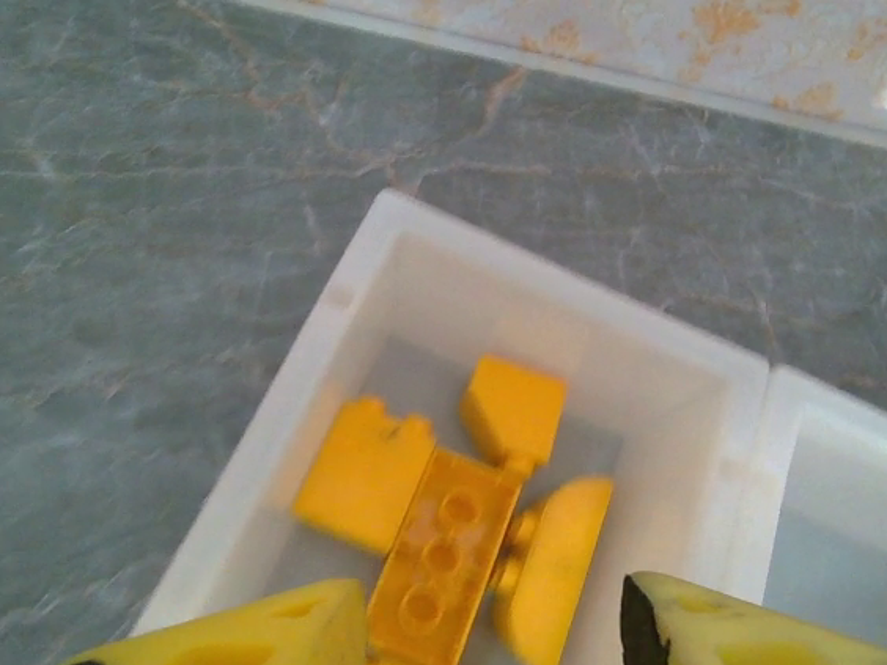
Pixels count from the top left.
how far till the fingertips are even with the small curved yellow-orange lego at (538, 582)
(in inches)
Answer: 2.8 in.
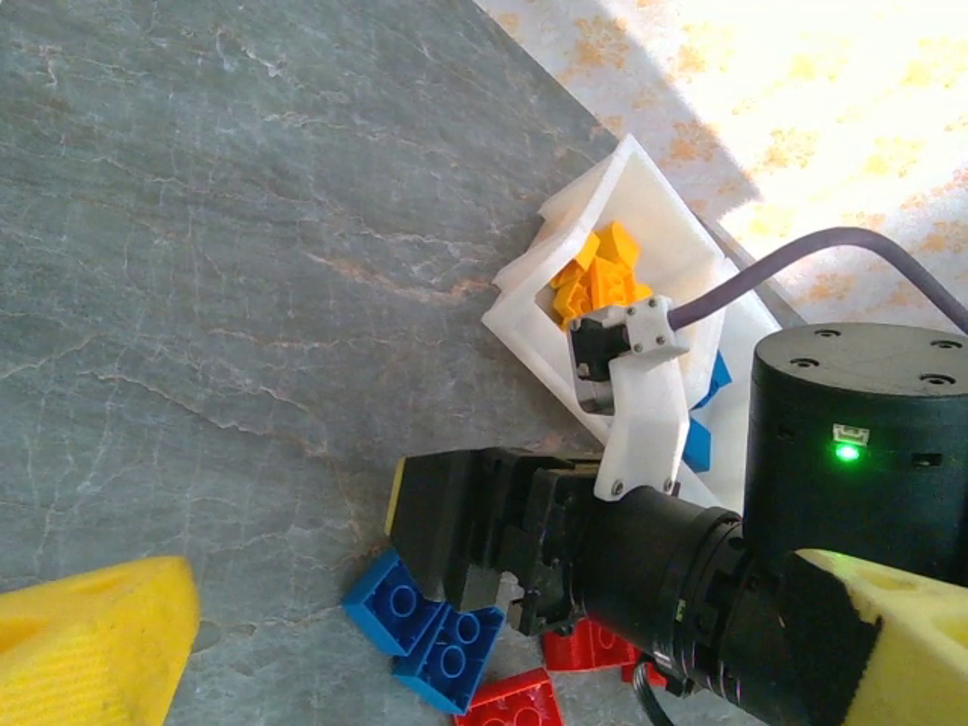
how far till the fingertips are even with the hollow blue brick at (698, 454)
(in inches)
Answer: 11.1 in.
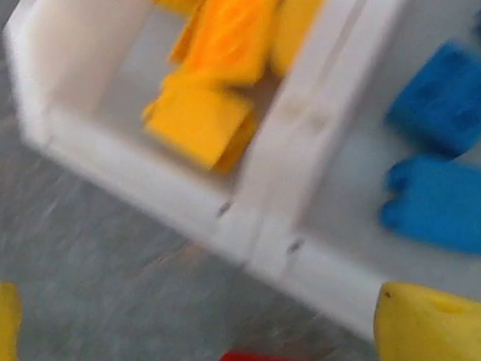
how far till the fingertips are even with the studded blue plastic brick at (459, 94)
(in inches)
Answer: 3.9 in.
